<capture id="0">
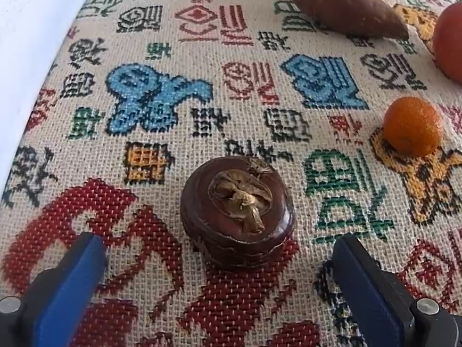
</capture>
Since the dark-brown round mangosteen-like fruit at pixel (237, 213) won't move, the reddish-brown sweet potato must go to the left in the image to meet it.
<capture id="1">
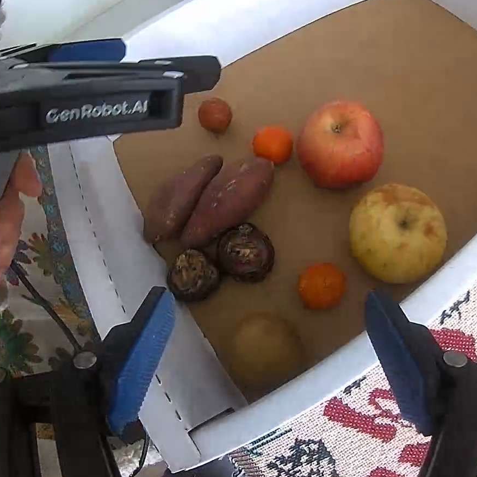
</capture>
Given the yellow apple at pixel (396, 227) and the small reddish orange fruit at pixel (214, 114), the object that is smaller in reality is the small reddish orange fruit.
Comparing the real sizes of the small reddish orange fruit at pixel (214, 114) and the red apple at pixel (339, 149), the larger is the red apple.
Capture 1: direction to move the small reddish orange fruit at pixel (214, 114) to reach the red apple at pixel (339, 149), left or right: right
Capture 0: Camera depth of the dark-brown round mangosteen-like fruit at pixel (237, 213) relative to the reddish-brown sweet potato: closer.
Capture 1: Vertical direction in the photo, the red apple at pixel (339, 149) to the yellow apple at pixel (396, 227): down.
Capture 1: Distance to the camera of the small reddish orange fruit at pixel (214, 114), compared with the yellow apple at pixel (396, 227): farther.
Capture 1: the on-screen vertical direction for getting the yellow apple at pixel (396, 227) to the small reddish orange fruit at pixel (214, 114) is up
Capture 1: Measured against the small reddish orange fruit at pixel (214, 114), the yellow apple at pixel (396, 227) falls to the right in the image.
